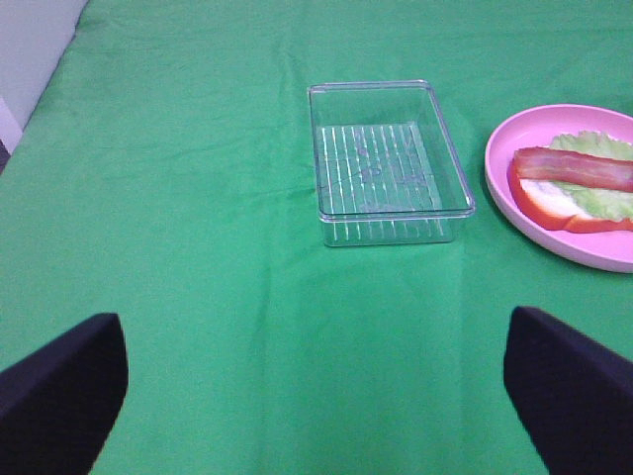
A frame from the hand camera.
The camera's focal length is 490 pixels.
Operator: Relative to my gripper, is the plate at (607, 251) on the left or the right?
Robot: right
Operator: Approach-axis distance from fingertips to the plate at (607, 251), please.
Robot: around 0.290 m
